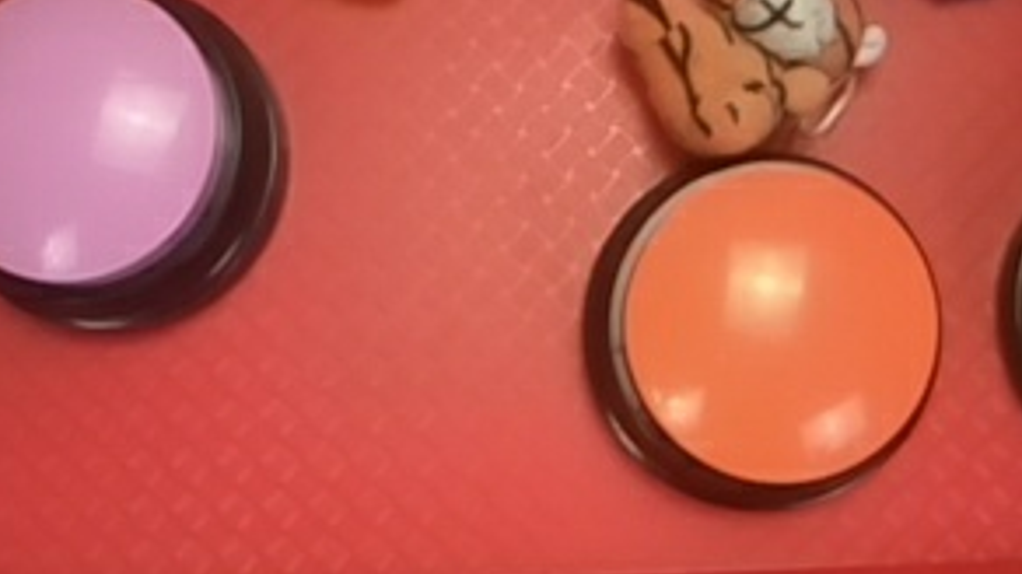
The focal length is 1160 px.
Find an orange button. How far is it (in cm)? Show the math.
Position in the image: (771, 323)
Edges: (754, 167), (806, 481)
Size in pixels = √((806 - 754)² + (481 - 167)²) = 318 px
True size ≈ 7.2 cm
Depth = focal length × true size / size in pixels = 1160 × 7.2 / 318 = 26.3 cm
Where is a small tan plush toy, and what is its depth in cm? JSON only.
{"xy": [740, 50], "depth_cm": 26.5}
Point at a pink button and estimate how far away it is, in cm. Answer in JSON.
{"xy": [85, 138], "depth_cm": 25.1}
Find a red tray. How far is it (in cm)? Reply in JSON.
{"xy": [453, 491], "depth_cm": 28.6}
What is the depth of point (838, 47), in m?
0.268
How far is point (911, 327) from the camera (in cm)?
25.9
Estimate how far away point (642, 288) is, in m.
0.261
